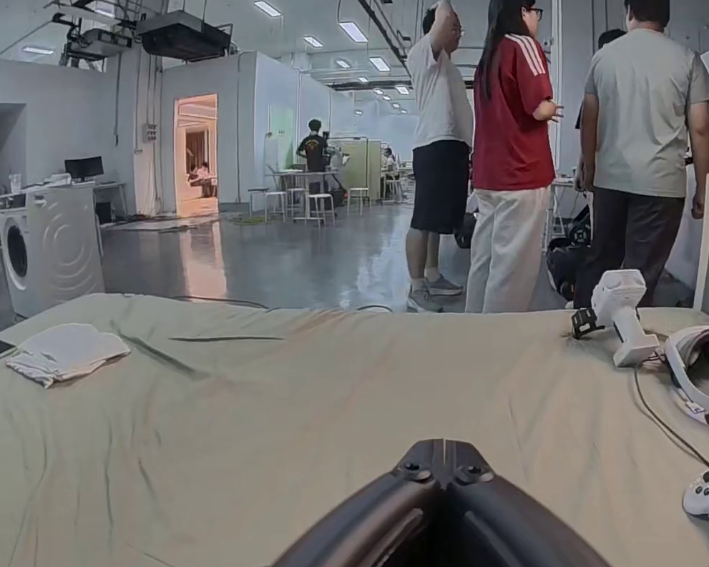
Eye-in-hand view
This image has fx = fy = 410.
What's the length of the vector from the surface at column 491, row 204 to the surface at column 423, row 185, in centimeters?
Approximately 76.8 centimeters.
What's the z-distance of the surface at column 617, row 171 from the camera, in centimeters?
Approximately 117.7 centimeters.
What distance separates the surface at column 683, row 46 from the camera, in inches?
Approximately 36.4 inches.
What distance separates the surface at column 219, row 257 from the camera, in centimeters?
Approximately 402.0 centimeters.
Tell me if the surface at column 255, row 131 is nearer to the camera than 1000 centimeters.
Yes.
